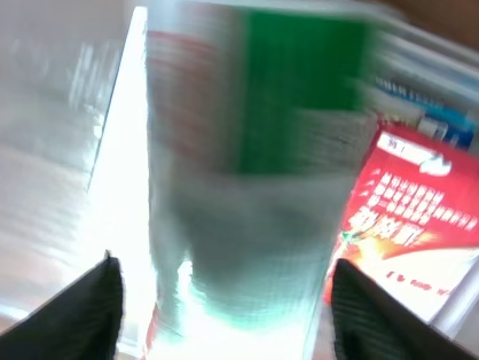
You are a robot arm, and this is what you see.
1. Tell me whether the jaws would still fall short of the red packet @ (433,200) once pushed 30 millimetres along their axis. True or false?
True
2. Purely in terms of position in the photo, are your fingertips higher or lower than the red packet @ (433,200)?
Lower
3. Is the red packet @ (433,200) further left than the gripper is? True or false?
False
